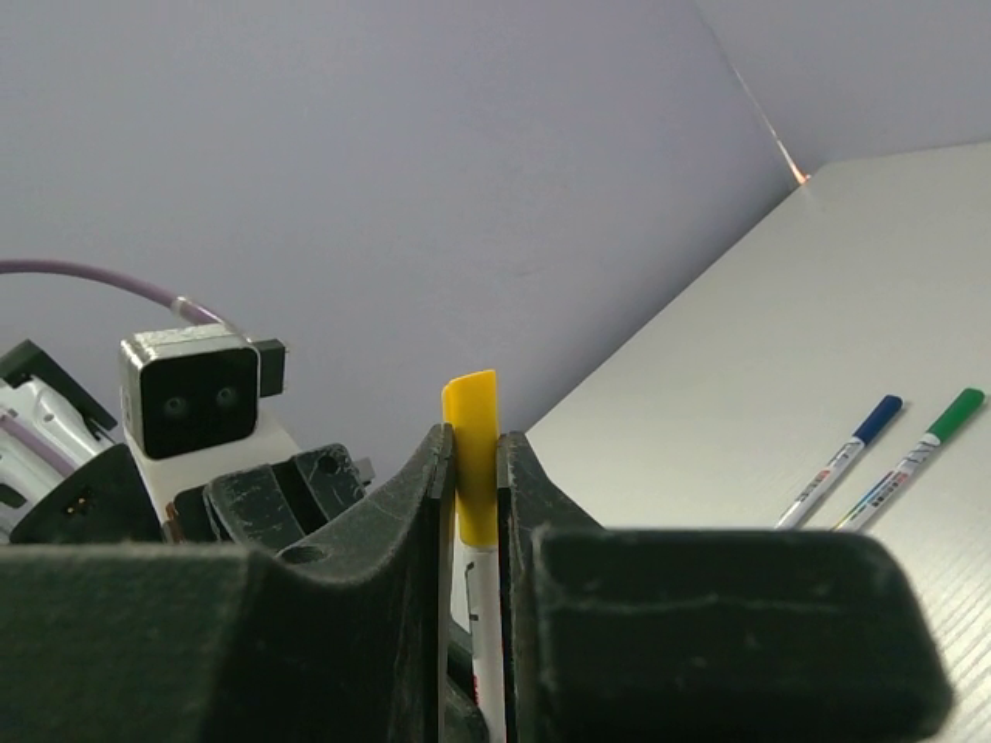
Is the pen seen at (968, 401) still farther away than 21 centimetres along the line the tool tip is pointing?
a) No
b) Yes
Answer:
a)
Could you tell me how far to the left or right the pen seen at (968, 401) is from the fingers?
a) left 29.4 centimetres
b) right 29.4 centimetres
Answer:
b)
